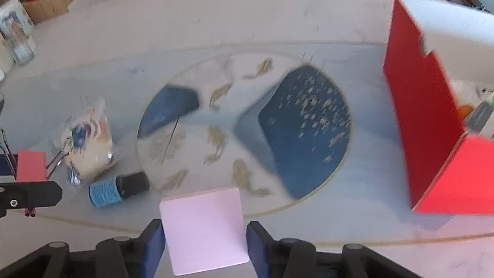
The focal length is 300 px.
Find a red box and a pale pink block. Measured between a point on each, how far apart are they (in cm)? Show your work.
Red box: at (458, 170), depth ≈ 15.6 cm
Pale pink block: at (203, 226), depth ≈ 13.9 cm
Gap in the image plane ≈ 18.3 cm
Depth gap = 15.6 − 13.9 = 1.7 cm
Distance = √(gap in the image plane² + depth gap²) = √(18.3² + 1.7²) = 18.4 cm
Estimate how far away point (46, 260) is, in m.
0.077
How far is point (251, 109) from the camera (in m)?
0.334
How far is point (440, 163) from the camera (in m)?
0.166
